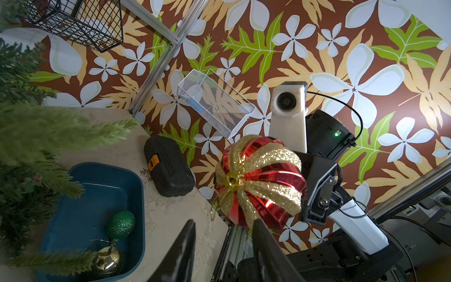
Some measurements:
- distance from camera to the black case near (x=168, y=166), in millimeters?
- 583 mm
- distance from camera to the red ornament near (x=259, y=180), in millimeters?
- 106 mm
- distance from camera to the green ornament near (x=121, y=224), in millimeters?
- 360 mm
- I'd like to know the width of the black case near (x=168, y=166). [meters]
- 0.155 m
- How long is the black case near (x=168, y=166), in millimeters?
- 255 mm
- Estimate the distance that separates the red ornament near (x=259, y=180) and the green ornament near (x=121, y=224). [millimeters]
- 396 mm
